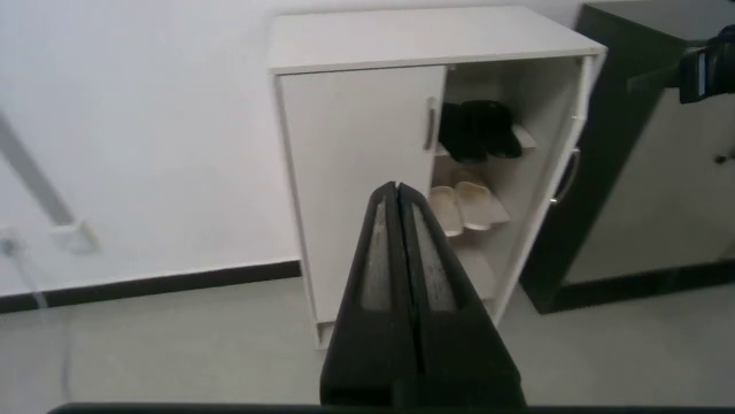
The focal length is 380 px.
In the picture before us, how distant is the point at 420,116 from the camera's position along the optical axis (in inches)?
21.11

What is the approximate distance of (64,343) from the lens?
37.02 inches

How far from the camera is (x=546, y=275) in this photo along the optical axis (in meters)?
0.943

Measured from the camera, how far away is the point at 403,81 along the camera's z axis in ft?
1.624

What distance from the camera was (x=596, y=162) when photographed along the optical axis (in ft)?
2.406

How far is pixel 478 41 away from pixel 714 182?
64.8 cm

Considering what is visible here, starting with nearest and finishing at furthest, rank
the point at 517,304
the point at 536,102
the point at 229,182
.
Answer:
the point at 536,102, the point at 229,182, the point at 517,304

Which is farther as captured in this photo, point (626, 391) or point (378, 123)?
point (626, 391)

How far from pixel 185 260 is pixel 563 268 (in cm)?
93.9

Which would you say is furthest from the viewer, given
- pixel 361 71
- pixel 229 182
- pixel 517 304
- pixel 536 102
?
pixel 517 304

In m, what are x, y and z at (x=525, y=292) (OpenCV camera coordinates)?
(0.447, 0.227, 1.057)

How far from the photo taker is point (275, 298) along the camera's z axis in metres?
1.033

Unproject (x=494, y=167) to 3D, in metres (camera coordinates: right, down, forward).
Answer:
(0.296, -0.103, 0.872)

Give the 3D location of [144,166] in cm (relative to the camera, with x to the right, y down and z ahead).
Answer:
(-46.5, -9.5, 78.6)

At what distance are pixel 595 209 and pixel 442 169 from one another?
1.100 feet

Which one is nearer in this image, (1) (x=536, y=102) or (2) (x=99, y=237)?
(1) (x=536, y=102)

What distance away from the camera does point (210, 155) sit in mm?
796

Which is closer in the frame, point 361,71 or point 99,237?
point 361,71

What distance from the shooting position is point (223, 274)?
1026 mm

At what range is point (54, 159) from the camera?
74.4 centimetres

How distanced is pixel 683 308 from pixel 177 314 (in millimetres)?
1385

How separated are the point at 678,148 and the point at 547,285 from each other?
1.361ft

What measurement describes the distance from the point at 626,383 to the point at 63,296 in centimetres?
143.7
